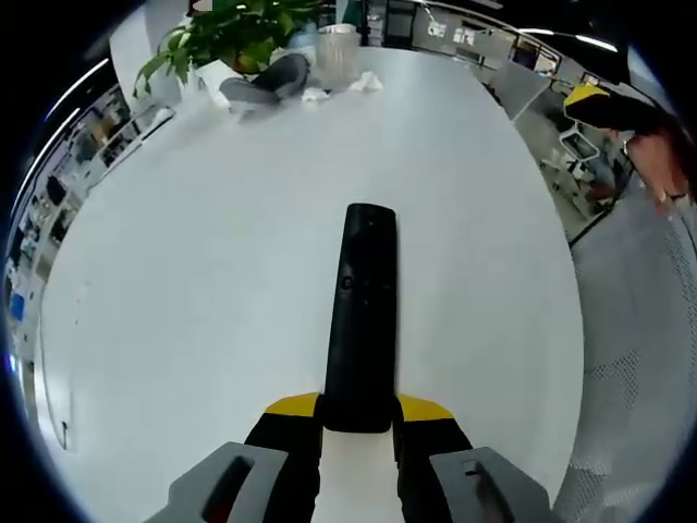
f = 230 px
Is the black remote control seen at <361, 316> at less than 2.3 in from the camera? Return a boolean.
false
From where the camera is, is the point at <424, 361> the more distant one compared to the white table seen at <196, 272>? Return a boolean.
false
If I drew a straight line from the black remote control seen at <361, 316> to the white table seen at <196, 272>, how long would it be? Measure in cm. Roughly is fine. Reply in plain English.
The straight-line distance between the black remote control seen at <361, 316> and the white table seen at <196, 272> is 14 cm.
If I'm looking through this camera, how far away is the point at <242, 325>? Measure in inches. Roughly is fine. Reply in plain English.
From where the picture was taken, the point at <242, 325> is about 6 in away.
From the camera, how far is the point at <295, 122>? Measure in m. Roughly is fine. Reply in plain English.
The distance from the camera to the point at <295, 122> is 0.26 m.
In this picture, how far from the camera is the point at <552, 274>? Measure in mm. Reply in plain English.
From the viewpoint of this photo, the point at <552, 274> is 161 mm away.
